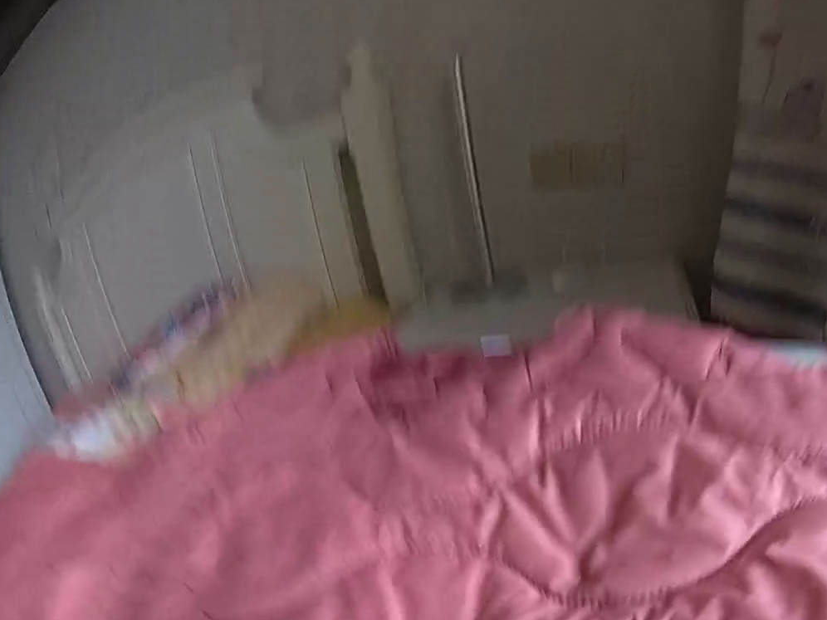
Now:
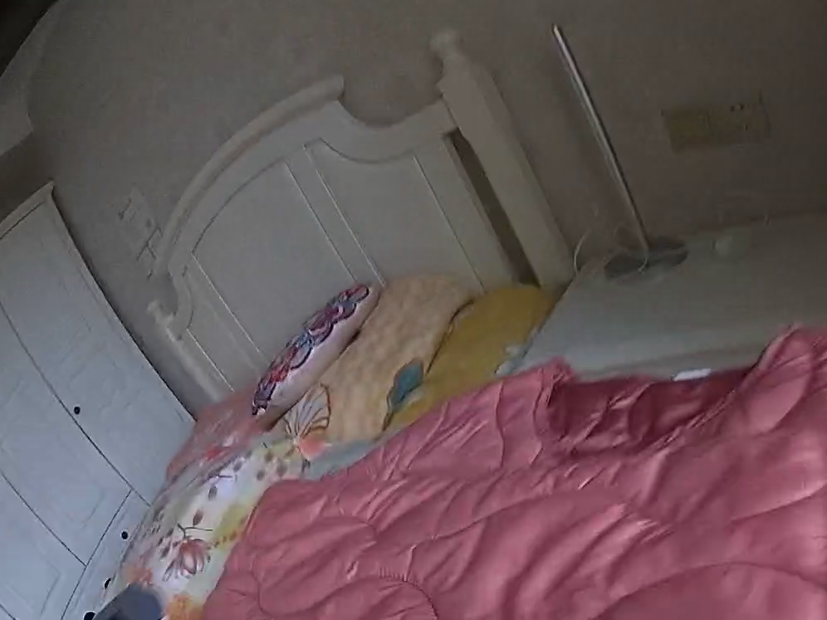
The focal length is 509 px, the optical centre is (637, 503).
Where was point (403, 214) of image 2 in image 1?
[279, 218]
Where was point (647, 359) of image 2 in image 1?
hidden
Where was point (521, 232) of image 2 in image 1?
[381, 250]
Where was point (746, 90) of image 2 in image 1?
[610, 139]
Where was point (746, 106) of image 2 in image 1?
[606, 154]
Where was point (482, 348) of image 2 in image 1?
hidden
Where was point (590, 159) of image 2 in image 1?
[456, 188]
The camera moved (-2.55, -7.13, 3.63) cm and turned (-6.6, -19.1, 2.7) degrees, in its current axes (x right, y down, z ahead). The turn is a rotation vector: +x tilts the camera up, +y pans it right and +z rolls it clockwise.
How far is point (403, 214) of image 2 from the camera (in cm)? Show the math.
Same point in image 1: (279, 218)
Lens distortion: too large to triangulate
Estimated depth ≈ 89.6 cm
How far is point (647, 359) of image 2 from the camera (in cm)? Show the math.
Same point in image 1: hidden, so can't triangulate
Estimated depth ≈ 66.0 cm
